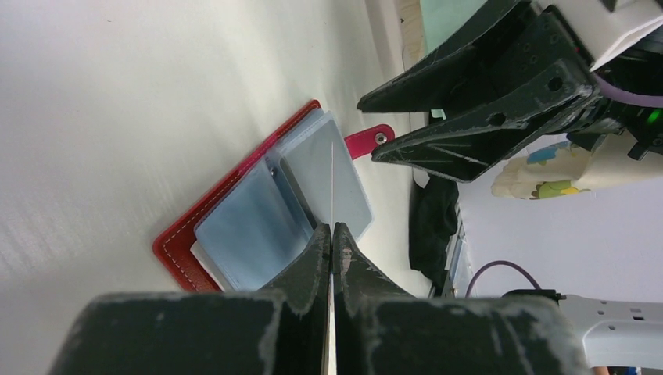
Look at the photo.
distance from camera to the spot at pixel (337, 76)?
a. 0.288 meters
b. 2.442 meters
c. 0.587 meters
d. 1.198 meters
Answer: a. 0.288 meters
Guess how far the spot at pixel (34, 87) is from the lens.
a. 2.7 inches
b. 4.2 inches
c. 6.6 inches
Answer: b. 4.2 inches
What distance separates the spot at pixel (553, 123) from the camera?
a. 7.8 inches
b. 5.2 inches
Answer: a. 7.8 inches
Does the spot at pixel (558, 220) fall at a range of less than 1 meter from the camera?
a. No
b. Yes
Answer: b. Yes
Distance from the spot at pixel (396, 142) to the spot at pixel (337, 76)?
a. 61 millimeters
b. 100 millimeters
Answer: b. 100 millimeters
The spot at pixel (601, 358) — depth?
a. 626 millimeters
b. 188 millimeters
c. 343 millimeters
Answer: c. 343 millimeters
